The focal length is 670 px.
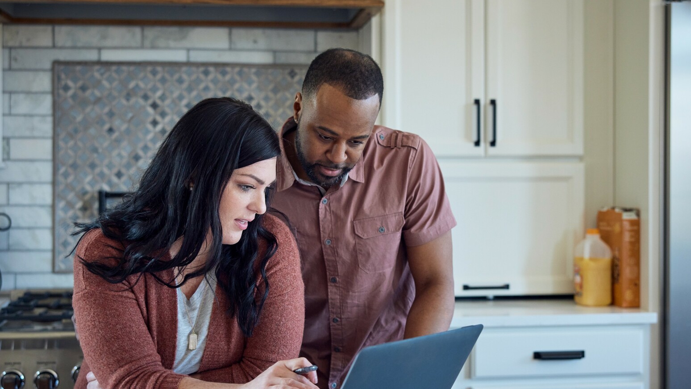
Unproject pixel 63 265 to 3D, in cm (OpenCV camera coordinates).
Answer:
(-115, 29, 271)

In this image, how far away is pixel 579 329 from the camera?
232 centimetres

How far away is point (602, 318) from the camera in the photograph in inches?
91.1

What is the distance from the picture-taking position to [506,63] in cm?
245

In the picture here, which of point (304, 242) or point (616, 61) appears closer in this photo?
point (304, 242)

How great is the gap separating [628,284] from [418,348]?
5.62ft

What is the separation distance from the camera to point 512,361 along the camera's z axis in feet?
7.55

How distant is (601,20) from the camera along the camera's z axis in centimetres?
252

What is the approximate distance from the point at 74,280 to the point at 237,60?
1.72m

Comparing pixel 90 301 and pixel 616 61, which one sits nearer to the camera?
pixel 90 301

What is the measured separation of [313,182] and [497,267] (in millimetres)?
1146

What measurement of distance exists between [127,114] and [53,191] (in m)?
0.43

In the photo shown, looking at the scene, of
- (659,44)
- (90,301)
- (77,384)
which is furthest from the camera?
(659,44)

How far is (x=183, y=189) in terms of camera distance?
1.29m

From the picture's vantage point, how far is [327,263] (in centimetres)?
170

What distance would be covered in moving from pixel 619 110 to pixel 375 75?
55.9 inches

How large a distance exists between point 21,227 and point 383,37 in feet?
5.39

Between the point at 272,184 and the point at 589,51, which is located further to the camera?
the point at 589,51

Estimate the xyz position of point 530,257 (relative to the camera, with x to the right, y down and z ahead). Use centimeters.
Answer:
(70, 24, 253)

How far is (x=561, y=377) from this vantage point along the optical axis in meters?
2.33

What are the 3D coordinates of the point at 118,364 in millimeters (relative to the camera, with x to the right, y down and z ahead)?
(-403, 301, 1189)

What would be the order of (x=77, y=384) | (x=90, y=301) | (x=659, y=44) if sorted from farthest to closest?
1. (x=659, y=44)
2. (x=77, y=384)
3. (x=90, y=301)

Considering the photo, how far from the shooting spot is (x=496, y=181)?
2.49 metres
